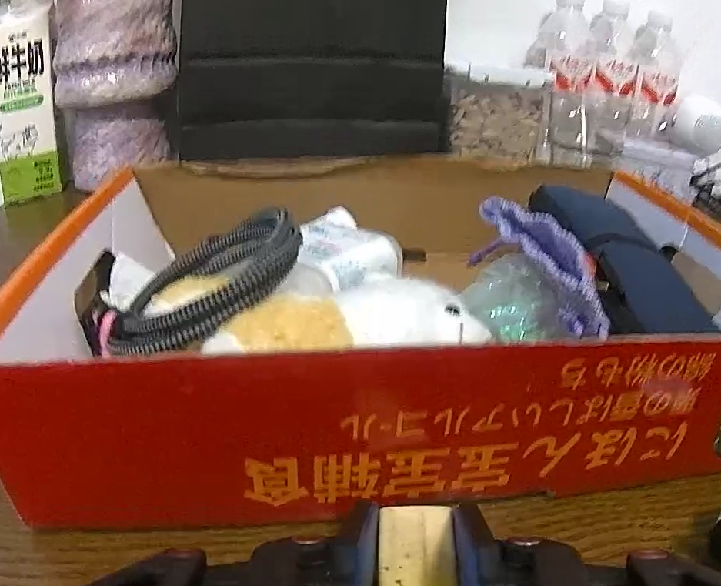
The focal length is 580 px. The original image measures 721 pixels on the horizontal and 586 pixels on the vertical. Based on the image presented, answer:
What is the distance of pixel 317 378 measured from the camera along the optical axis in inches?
5.85

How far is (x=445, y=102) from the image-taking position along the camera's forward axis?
1.793 feet

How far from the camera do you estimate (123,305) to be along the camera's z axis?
0.815 feet

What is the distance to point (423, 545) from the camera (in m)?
0.121

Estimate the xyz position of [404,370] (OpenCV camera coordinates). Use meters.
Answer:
(0.011, 0.020, 0.150)

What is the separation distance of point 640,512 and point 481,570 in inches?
4.87

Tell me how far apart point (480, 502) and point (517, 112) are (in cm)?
46.1

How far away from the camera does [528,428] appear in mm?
166

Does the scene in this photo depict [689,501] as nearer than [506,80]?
Yes

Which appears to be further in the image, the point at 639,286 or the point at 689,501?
the point at 639,286

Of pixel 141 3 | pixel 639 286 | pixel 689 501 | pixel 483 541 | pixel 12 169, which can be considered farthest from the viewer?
pixel 12 169

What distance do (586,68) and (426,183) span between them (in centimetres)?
35.9

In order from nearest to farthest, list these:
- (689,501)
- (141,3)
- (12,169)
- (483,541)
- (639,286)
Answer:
(483,541) → (689,501) → (639,286) → (141,3) → (12,169)

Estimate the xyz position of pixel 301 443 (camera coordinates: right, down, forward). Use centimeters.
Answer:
(-1.7, 4.2, 15.9)

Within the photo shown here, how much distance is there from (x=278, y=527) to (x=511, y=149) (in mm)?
487

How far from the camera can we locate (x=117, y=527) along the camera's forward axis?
0.559 ft

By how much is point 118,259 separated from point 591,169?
0.995 ft

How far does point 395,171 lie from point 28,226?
357 millimetres

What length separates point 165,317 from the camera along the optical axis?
19.0cm

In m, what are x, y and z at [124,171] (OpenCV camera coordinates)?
(-0.142, -0.076, 0.321)

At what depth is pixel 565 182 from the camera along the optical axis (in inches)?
14.56

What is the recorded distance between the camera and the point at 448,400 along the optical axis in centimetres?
15.7
